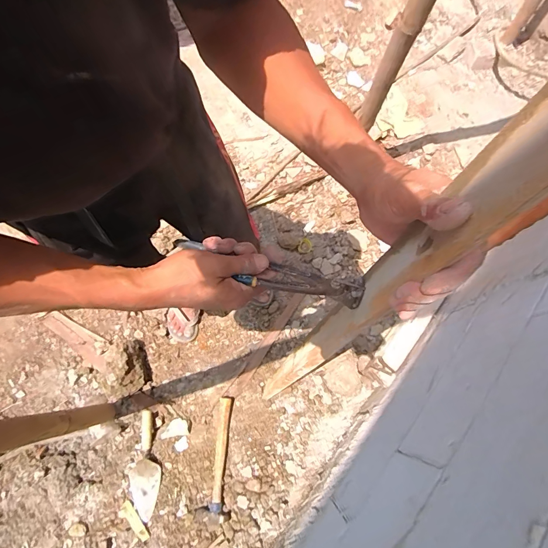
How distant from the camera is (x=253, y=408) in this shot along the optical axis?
42.74 inches

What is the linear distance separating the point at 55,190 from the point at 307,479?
993 millimetres

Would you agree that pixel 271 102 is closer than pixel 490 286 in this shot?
Yes

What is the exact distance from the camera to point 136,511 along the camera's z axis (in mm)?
1022

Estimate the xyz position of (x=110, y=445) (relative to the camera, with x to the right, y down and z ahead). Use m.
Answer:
(-0.546, 0.571, 1.168)

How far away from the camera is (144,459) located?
1048 mm

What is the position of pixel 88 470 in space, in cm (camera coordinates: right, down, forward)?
(-58.5, 62.0, 110.4)

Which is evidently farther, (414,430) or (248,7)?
(414,430)

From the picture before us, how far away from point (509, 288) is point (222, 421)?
32.52 inches

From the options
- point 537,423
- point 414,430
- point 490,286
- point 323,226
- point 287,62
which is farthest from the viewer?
point 323,226

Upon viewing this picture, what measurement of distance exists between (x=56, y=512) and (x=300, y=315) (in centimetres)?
94.1

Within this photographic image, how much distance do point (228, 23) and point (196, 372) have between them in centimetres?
99.2

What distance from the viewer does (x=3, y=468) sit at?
1.06 meters

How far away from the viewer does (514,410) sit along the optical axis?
1.549 feet

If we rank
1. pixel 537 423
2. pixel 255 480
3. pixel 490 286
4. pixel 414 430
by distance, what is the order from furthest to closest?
pixel 255 480
pixel 490 286
pixel 414 430
pixel 537 423

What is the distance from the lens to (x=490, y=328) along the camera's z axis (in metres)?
0.70

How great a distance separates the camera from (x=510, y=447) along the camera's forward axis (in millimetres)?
436

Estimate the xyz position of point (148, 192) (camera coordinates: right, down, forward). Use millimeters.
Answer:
(-199, -128, 553)

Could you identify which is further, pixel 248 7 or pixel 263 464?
pixel 263 464

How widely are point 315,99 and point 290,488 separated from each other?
1.03 m

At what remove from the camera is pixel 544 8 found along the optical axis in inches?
58.25

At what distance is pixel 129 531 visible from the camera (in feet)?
3.33

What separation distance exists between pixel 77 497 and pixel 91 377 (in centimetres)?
35.8
